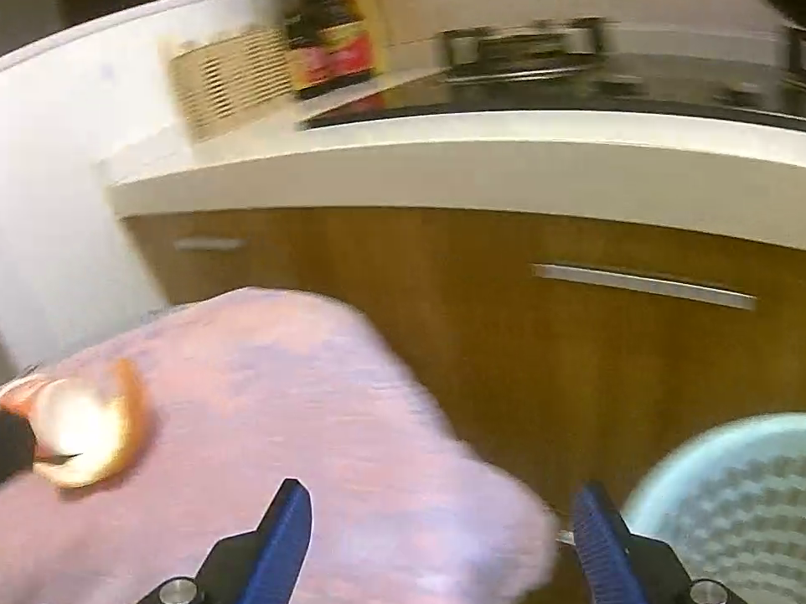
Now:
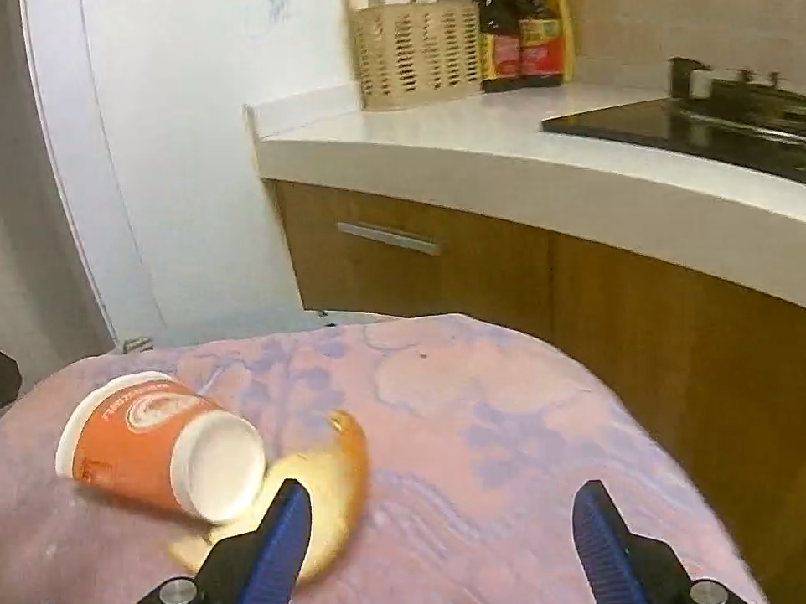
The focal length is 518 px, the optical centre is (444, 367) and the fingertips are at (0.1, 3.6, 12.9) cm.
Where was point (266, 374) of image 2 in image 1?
[109, 363]
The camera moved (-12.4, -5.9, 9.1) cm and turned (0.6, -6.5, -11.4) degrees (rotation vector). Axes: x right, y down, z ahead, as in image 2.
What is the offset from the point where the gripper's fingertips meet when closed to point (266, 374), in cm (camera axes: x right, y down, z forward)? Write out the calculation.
In image 1: (109, 363)
Lens distortion: too large to triangulate
Depth: about 33.2 cm
Right of the camera: about -11.9 cm
Down from the camera: about 0.5 cm
From the fingertips = (right, down, depth) - fingertips = (-11.9, 0.5, 33.2) - (0.1, 3.6, 12.9) = (-12.0, -3.1, 20.3) cm
Between the fingers? no
